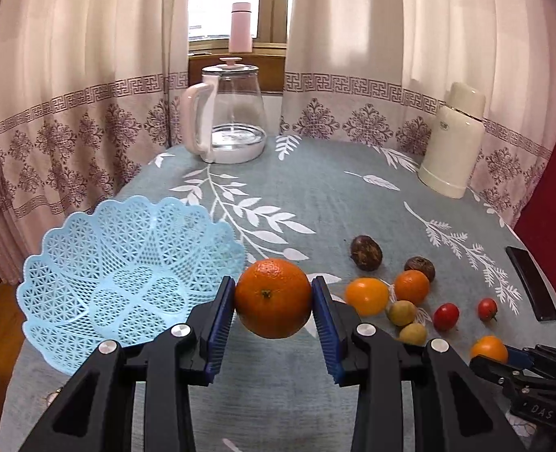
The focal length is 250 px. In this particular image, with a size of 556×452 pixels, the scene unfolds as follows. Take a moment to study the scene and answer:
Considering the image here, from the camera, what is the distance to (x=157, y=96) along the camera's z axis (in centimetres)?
54.1

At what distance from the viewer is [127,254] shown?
0.807 feet

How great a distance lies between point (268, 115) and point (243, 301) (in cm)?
64.3

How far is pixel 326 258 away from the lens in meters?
0.287

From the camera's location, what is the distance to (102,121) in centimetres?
55.1

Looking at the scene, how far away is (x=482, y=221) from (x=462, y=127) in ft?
0.634

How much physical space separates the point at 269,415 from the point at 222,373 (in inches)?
1.98

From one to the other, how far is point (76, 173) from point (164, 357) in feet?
2.770

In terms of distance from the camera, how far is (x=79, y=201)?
2.119 ft

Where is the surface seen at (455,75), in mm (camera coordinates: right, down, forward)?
(528, -437, 493)

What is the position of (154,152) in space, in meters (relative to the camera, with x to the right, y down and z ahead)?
(-0.352, -0.210, 0.629)

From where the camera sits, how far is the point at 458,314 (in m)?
0.199

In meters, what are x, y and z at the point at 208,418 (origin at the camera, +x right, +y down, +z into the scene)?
(-0.050, 0.142, 0.138)

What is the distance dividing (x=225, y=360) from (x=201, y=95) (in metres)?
0.397

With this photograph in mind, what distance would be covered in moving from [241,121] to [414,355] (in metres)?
0.513

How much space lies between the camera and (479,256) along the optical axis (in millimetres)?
299

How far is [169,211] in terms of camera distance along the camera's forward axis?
0.266 meters

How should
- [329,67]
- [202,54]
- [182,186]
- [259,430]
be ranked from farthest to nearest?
[202,54] > [329,67] > [182,186] > [259,430]

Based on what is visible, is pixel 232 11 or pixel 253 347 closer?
pixel 253 347

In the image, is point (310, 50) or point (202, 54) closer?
point (310, 50)

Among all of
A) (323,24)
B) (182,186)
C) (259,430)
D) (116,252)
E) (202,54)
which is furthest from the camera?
(202,54)

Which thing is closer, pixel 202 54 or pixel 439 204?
pixel 439 204

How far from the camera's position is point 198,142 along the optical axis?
44.4 cm
